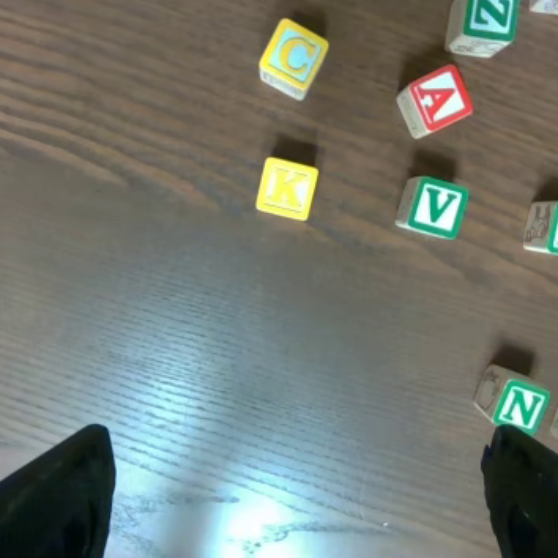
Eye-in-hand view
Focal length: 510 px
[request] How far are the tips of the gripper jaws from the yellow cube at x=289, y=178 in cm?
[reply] 21.1
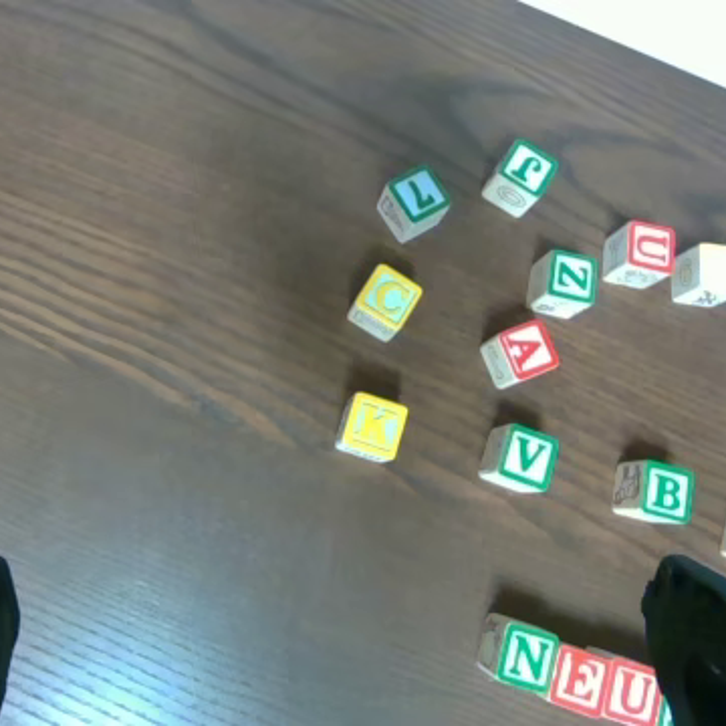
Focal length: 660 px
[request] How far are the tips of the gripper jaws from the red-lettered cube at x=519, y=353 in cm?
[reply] 30.1
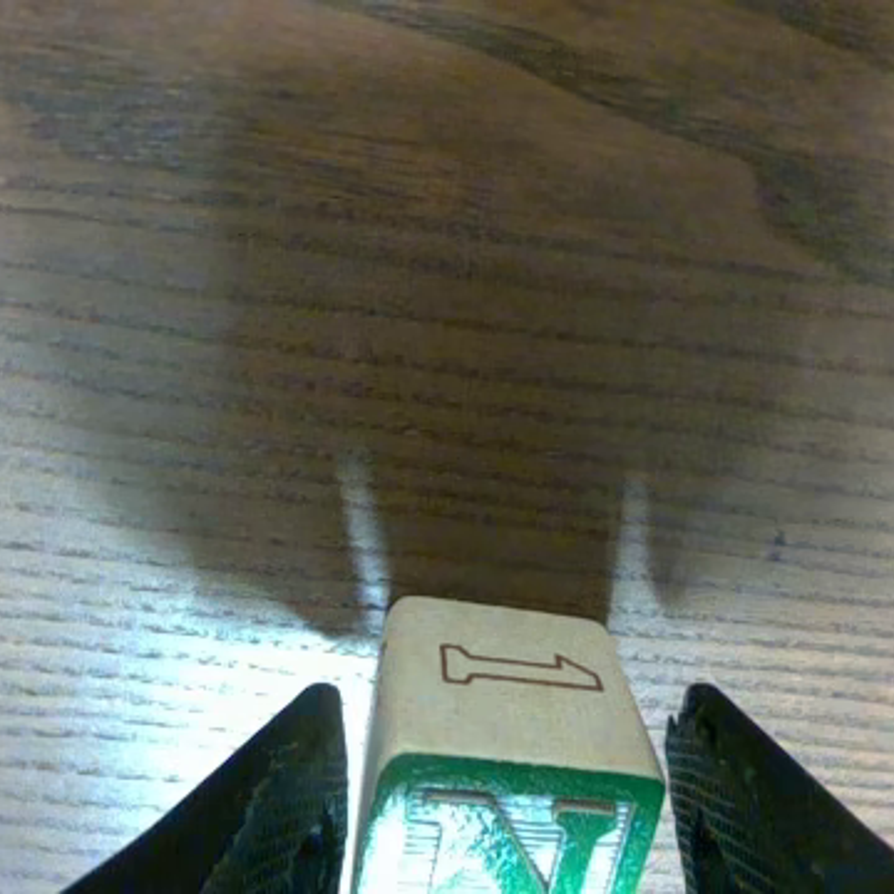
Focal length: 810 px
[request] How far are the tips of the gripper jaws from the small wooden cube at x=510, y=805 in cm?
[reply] 2.1
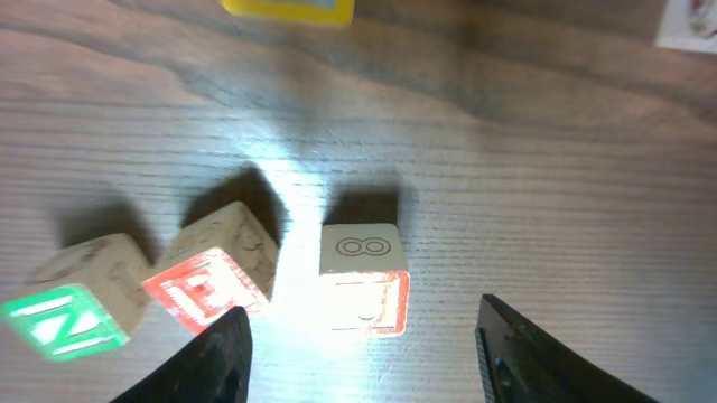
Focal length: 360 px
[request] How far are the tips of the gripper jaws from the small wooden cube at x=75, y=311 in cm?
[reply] 9.5
